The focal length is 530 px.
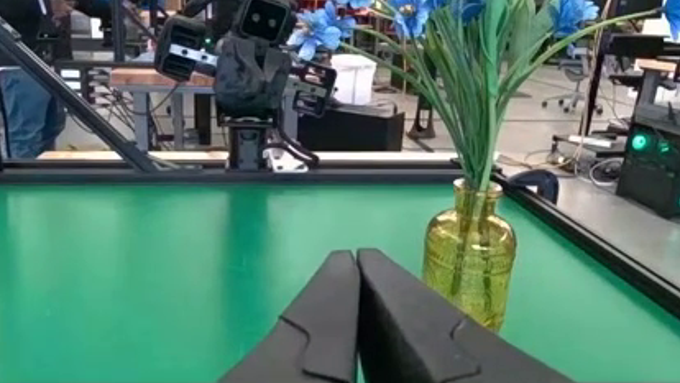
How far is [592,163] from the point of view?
12.724ft

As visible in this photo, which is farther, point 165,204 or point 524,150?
point 524,150

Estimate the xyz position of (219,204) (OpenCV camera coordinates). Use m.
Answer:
(-0.154, 0.017, 0.665)

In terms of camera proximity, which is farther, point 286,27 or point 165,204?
point 165,204

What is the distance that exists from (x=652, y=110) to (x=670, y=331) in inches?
139.82

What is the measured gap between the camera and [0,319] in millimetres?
399

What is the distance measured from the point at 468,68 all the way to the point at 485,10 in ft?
0.12

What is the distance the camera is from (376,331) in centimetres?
8.5

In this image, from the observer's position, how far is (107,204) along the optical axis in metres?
0.64

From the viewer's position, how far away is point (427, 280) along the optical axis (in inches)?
15.93

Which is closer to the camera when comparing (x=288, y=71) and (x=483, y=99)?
(x=483, y=99)

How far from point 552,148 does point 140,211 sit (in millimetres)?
4027

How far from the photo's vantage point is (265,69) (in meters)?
0.55

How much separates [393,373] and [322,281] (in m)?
0.02

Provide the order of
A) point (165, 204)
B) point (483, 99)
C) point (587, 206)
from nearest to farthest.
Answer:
1. point (483, 99)
2. point (165, 204)
3. point (587, 206)

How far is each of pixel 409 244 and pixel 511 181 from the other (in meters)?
0.25

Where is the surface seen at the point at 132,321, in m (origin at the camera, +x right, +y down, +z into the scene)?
(-0.167, 0.104, 0.412)

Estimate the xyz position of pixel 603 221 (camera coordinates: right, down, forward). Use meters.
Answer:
(1.471, 0.166, 3.124)

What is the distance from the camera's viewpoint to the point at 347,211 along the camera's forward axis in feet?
2.21

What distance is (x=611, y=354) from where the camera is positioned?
0.42 m

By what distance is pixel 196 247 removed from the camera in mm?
549

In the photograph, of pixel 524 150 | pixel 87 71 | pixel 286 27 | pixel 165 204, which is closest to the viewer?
pixel 286 27

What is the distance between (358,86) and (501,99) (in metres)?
4.65
